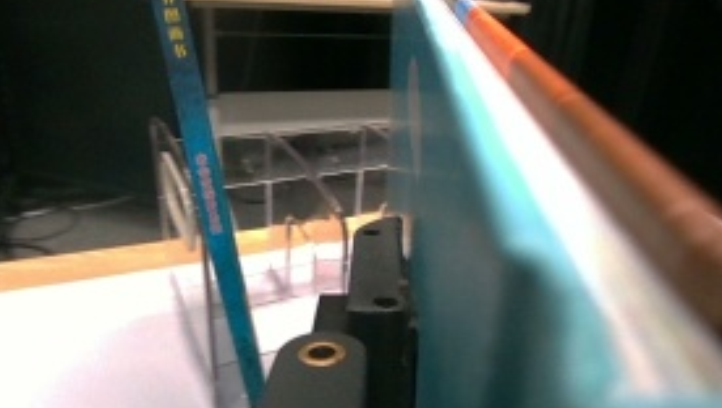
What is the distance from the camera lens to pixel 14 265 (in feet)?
1.58

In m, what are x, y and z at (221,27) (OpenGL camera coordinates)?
(-0.439, 0.552, -1.827)

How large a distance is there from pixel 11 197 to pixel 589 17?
5.862 feet

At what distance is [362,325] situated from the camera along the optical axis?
93mm

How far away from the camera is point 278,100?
197.2 cm

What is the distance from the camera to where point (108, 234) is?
5.844ft

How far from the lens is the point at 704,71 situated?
4.884 ft

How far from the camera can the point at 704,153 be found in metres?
1.50

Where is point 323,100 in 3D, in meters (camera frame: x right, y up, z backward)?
(-0.133, 0.363, -2.041)

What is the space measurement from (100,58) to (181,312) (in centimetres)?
143.2

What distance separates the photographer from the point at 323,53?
1994mm

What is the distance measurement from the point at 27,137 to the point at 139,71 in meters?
0.53

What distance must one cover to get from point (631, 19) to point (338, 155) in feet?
4.35

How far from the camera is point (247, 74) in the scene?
6.353 feet

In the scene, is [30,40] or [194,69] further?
[30,40]

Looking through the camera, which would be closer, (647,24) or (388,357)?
(388,357)

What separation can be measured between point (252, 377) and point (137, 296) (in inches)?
9.85

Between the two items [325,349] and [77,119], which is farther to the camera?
[77,119]

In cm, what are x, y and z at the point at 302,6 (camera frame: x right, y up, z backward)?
(-15.1, 50.6, -149.4)

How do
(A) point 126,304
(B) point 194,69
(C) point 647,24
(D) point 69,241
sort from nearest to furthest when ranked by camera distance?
(B) point 194,69, (A) point 126,304, (C) point 647,24, (D) point 69,241

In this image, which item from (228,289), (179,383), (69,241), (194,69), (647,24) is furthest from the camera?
(69,241)

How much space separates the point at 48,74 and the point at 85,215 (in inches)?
17.75

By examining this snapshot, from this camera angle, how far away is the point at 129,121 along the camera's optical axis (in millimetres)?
1691
